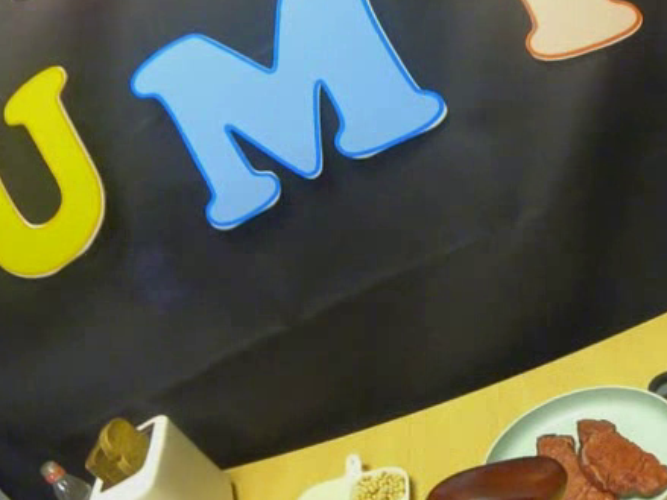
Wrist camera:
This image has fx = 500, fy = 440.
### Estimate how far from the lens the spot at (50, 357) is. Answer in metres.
About 0.727 m.

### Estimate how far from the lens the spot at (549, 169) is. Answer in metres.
About 0.526 m.

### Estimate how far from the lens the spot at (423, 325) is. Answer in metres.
About 0.602 m.

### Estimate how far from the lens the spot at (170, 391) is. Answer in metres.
About 0.697 m.

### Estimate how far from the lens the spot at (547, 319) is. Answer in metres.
About 0.569 m.

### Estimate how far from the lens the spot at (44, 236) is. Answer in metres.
About 0.672 m.

